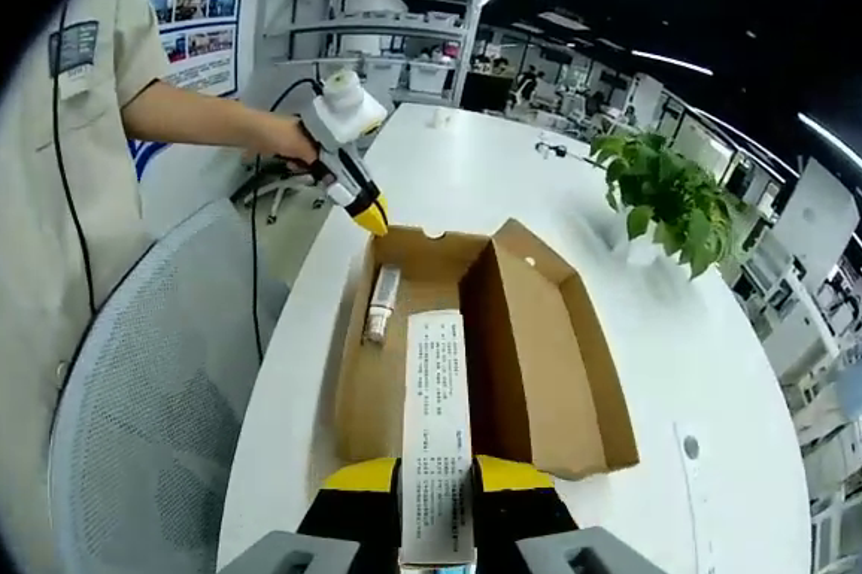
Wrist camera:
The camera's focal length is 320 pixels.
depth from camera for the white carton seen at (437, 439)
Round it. Approx. 12 cm.
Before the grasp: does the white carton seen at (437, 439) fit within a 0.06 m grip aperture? Yes.
